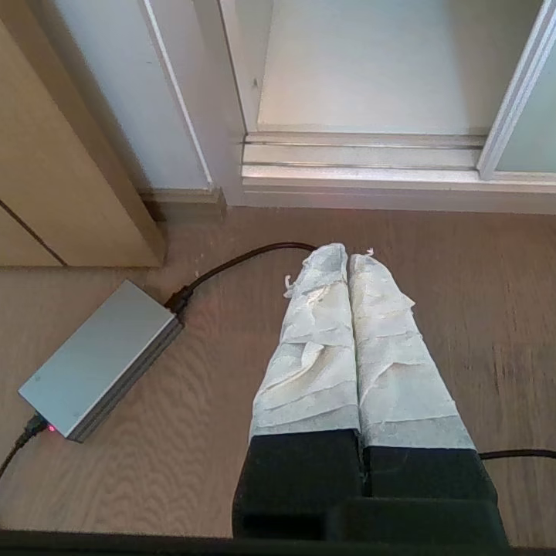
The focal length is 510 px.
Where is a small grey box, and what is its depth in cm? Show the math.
Location: (79, 383)
Endpoints: (46, 419), (158, 303)
Size in the image = sqrt((158 - 46)**2 + (419 - 303)**2) = 161 px
Real size ~ 20.7 cm
Depth = focal length * real size / size in the image = 510 * 20.7 / 161 = 65.6 cm
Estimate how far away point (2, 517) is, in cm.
66.1
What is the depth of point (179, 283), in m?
0.80
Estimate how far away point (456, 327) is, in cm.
74.8
